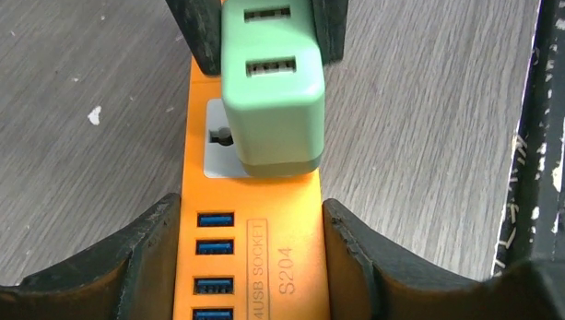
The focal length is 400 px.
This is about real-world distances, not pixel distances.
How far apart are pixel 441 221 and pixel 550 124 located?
77 millimetres

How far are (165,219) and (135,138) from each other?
0.275 feet

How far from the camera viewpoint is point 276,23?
10.5 cm

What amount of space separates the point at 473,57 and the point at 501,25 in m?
0.031

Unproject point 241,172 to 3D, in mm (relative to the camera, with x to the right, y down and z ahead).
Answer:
(-15, 5, 140)

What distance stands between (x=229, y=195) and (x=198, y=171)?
1.5 cm

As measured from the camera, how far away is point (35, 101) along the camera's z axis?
7.65 inches

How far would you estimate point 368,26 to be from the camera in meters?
0.222

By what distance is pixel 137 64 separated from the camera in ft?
0.679

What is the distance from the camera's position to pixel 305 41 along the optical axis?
0.334ft

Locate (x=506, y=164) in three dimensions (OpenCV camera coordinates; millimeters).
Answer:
(100, 2, 184)

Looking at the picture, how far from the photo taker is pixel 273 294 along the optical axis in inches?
4.82

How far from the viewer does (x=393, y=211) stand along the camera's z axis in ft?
0.565

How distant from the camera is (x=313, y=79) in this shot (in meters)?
0.097

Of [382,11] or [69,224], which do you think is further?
[382,11]

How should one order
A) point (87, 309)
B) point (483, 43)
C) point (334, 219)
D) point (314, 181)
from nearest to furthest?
point (87, 309), point (334, 219), point (314, 181), point (483, 43)

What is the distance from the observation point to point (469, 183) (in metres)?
0.179

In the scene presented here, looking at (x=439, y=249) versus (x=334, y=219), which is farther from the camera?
(x=439, y=249)

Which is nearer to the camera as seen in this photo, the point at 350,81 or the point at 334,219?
the point at 334,219

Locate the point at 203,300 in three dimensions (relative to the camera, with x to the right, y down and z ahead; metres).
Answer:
(-0.025, 0.043, 0.122)

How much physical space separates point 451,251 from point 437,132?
0.056 meters

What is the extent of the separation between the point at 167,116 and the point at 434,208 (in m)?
0.129

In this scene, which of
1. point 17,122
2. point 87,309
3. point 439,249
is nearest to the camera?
point 87,309
